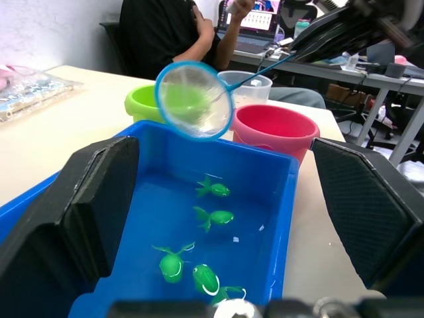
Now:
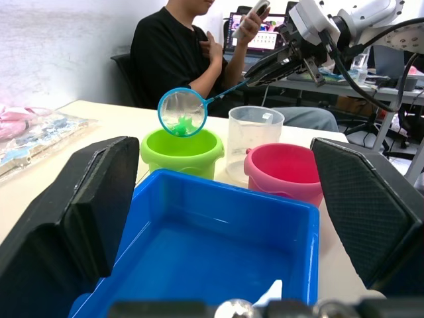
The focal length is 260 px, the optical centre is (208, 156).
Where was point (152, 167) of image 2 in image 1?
[136, 118]
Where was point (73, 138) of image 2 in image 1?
[58, 98]
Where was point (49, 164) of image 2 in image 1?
[31, 120]
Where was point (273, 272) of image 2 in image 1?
[251, 223]
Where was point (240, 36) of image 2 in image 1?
[233, 11]
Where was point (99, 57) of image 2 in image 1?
[87, 22]
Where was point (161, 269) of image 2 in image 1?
[141, 214]
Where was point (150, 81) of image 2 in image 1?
[140, 51]
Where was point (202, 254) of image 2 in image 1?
[183, 203]
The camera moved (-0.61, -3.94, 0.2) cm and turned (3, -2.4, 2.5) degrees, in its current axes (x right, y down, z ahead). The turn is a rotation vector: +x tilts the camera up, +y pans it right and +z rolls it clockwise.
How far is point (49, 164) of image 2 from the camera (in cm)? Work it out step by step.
Match in image 1: (31, 120)
Lens distortion: small
With the camera's turn undone = (31, 120) rotated by (-3, 2.4, -2.5) degrees = (46, 142)
Disparity in y = 142 - 164 = -22 px
Pixels from centre = 142 - 156 = -14 px
Depth = (focal length * move down - pixels from centre * move ahead) / disparity = (260 * (-3.94) - (-14) * 0.2) / (-22) = (-1024.4 - (-2.8)) / (-22) = -1021.6 / (-22) = 46.4 cm
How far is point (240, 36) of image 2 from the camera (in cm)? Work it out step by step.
Match in image 1: (233, 11)
Lens distortion: small
With the camera's turn undone = (233, 11) rotated by (-3, 2.4, -2.5) degrees = (237, 27)
Disparity in y = 27 - 36 = -9 px, too small to triangulate
Depth ≈ 101.7 cm
